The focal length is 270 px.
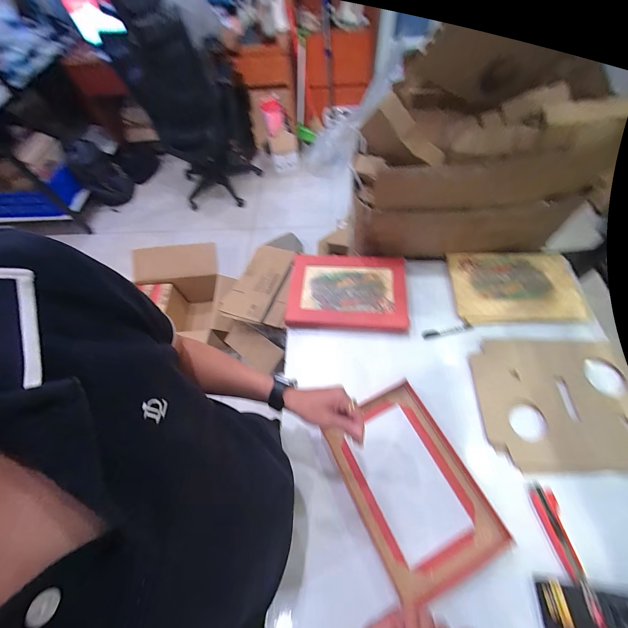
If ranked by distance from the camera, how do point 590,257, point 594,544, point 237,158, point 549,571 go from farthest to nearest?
1. point 237,158
2. point 590,257
3. point 594,544
4. point 549,571

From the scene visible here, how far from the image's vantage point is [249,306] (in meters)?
1.257

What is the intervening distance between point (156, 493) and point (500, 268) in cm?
87.0

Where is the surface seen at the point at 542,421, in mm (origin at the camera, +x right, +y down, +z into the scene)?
(488, 230, 571)

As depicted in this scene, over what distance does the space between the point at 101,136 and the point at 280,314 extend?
216.3 cm

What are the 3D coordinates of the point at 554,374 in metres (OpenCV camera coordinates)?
(0.558, 0.141, 0.620)

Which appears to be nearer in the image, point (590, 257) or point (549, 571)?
point (549, 571)

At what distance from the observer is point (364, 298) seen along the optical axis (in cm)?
71.9

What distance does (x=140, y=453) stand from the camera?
0.193 m

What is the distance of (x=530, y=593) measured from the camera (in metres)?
0.454

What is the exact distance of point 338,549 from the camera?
19.74 inches

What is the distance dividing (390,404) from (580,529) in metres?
0.481

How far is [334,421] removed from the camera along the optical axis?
1.407 feet

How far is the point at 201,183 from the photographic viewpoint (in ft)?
6.656

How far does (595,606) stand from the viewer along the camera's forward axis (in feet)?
1.405

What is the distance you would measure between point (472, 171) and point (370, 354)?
479 mm

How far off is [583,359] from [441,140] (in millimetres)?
650

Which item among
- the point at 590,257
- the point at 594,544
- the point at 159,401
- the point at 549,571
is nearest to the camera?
the point at 159,401

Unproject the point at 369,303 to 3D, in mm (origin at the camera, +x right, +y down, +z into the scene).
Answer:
(147, -29, 712)

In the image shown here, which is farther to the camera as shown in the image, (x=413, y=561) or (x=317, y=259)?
(x=317, y=259)

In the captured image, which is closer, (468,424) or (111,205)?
(468,424)

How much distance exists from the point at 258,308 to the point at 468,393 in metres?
0.902

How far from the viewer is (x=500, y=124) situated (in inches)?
21.15
